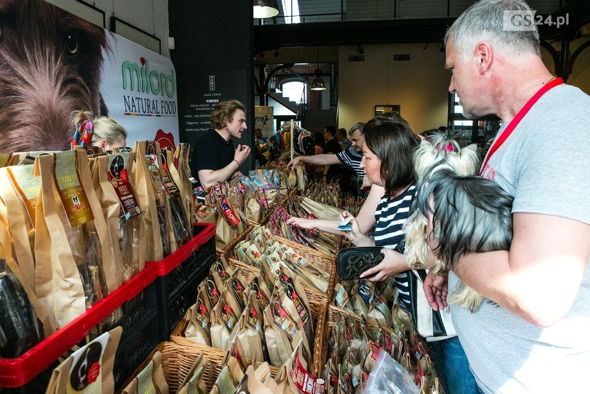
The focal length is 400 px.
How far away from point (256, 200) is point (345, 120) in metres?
10.4

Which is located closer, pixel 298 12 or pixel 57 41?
pixel 57 41

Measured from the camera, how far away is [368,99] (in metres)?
12.4

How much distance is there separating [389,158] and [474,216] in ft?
3.29

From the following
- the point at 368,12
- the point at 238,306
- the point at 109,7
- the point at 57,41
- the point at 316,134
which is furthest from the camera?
the point at 368,12

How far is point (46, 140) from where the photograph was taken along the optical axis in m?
3.64

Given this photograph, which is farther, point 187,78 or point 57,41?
point 187,78

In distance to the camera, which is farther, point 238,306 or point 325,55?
point 325,55

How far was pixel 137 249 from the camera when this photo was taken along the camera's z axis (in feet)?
3.57

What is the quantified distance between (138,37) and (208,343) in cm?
489

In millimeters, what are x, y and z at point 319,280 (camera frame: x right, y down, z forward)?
(123, 419, 2021)

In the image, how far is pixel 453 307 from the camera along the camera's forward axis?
119 cm

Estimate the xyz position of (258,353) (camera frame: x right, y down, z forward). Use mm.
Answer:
(-111, 478, 1232)

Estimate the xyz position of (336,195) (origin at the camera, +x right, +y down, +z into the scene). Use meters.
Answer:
(0.44, -0.02, 4.21)

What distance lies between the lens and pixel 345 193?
7.03m

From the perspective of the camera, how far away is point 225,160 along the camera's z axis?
11.5 feet

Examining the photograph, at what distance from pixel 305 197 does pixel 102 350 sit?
281 cm

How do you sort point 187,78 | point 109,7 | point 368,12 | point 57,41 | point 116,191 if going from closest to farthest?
point 116,191, point 57,41, point 109,7, point 187,78, point 368,12

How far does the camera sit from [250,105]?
567 centimetres

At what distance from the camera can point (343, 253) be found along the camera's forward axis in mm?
1712

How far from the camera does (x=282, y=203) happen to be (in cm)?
313

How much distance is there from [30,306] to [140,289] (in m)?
0.31

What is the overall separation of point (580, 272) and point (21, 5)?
4.05m
